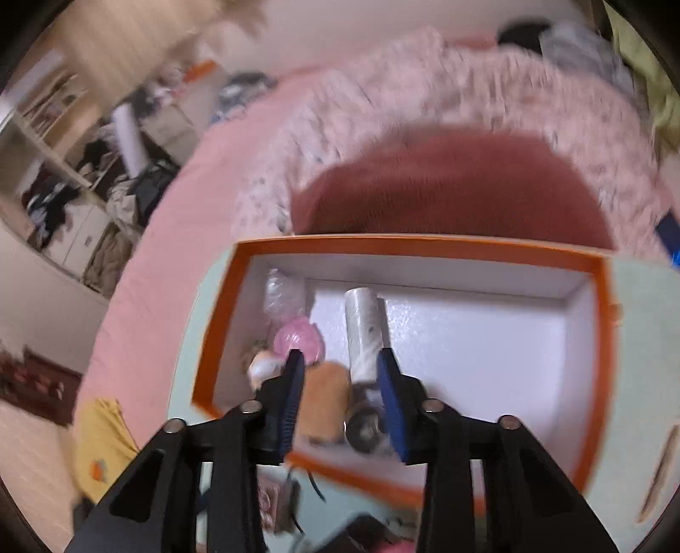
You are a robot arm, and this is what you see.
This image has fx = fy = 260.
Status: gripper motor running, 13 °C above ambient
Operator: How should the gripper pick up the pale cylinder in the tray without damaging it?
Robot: Close the jaws gently around its sides and lift it slowly, without squeezing hard.
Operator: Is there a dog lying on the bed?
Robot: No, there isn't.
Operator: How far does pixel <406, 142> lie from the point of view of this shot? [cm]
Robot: The depth is 34.1 cm.
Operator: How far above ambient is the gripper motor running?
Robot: 13 °C
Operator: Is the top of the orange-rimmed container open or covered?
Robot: Open
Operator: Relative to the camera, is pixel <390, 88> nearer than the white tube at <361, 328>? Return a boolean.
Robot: false
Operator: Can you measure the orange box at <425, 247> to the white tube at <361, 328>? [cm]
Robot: Best guess: 6.4 cm.
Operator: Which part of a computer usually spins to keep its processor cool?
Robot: The fan
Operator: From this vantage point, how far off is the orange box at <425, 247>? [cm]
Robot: The camera is 13.0 cm from the orange box at <425, 247>.
